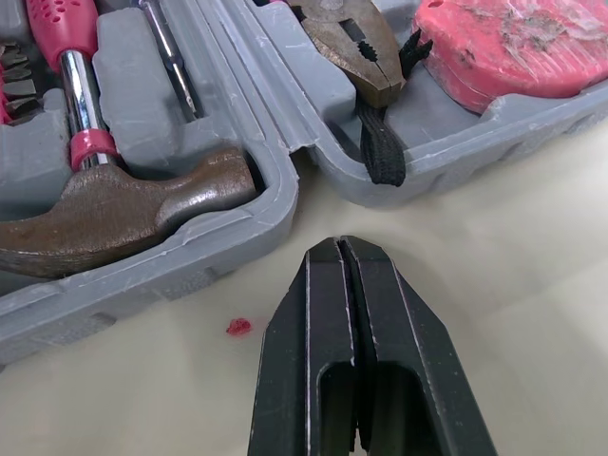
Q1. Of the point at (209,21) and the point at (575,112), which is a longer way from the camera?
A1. The point at (209,21).

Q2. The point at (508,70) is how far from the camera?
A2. About 10.4 cm.

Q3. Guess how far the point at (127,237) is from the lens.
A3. About 8.7 cm.

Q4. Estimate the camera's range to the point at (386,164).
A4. About 8.7 cm.

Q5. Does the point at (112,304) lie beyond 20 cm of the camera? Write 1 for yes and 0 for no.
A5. 0

